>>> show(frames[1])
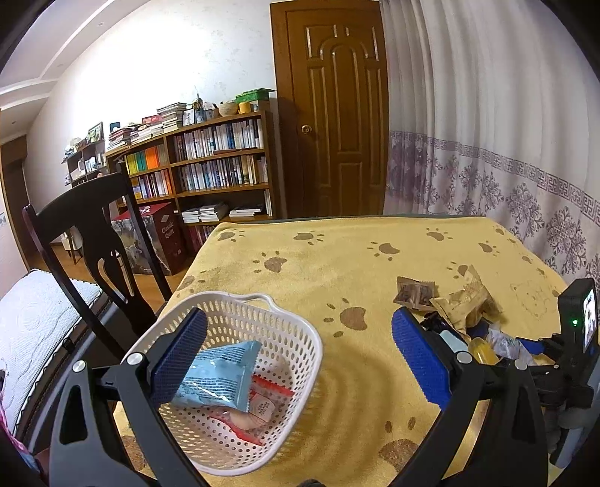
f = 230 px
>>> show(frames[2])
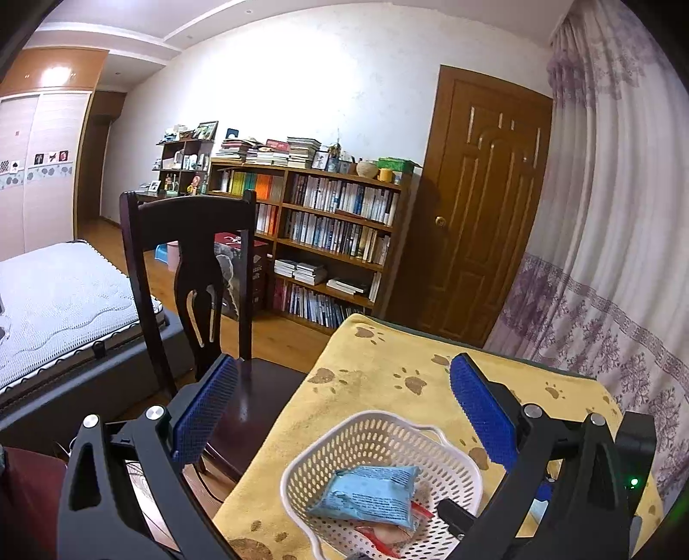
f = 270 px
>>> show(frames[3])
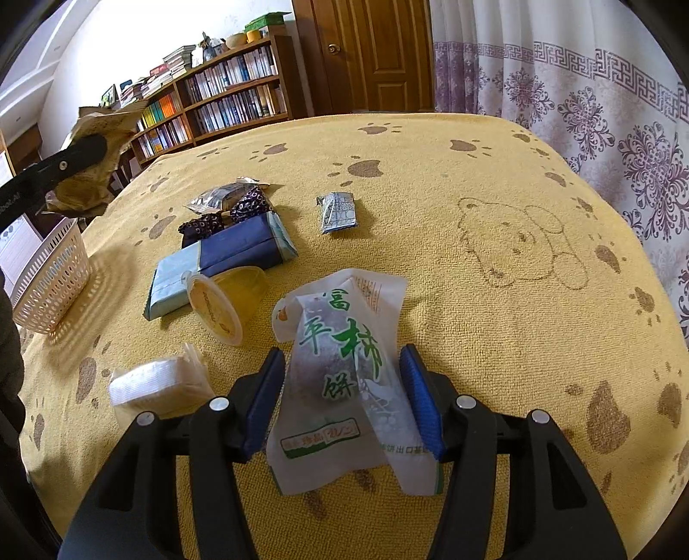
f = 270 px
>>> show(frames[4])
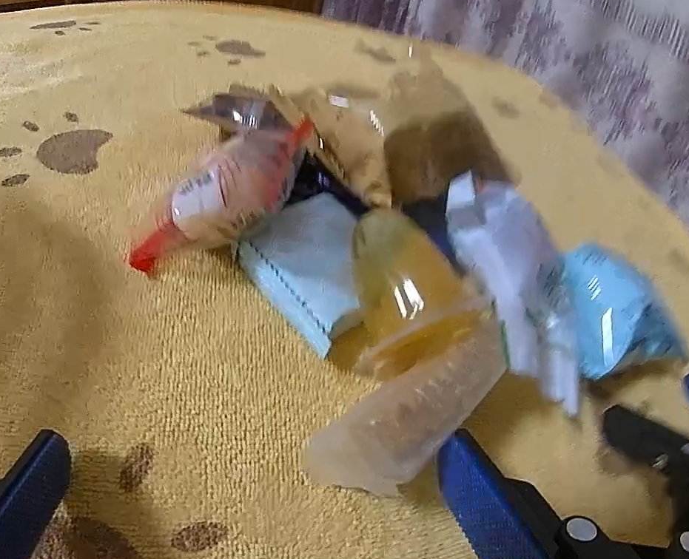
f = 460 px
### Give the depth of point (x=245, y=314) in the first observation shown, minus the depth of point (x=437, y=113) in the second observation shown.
-120.8 cm.

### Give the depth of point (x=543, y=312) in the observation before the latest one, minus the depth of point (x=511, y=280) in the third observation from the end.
-143.0 cm.

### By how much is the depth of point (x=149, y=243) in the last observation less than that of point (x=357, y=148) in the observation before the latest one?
14.5 cm.

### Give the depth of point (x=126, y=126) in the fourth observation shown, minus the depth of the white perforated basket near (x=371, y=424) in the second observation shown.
-4.9 cm.

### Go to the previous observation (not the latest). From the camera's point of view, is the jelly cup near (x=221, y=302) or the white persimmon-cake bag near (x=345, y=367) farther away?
The jelly cup.

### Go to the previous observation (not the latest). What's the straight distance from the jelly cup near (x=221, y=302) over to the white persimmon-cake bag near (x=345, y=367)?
About 7.1 cm.

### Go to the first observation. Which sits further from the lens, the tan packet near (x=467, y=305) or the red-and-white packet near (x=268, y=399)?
The tan packet.

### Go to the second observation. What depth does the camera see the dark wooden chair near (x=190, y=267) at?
About 55.9 cm.

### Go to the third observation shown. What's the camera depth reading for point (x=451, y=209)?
About 19.3 cm.

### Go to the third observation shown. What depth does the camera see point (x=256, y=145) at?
About 37.2 cm.

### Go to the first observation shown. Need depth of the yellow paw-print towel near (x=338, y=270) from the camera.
About 38.4 cm.

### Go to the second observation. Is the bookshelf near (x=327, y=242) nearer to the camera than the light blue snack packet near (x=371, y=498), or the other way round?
The light blue snack packet.

